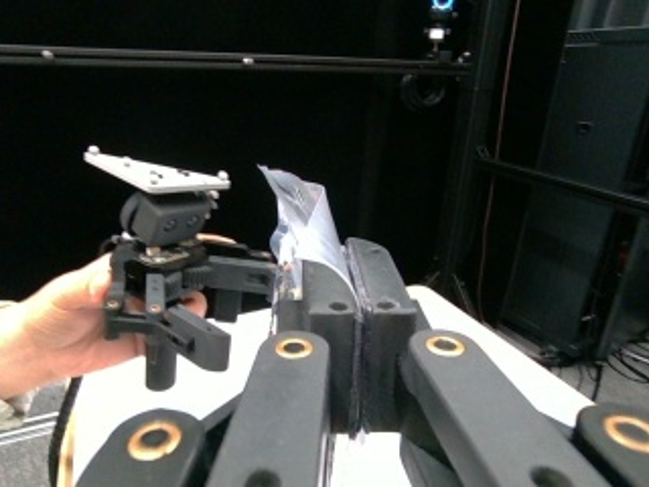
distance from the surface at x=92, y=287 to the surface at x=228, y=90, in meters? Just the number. 0.984
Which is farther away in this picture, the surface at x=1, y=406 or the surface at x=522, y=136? surface at x=522, y=136
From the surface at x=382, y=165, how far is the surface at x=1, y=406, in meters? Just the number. 1.306
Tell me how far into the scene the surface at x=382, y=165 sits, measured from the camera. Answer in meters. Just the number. 1.485
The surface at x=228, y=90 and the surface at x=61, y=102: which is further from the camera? surface at x=228, y=90
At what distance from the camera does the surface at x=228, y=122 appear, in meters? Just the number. 1.183
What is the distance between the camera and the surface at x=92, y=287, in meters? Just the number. 0.277
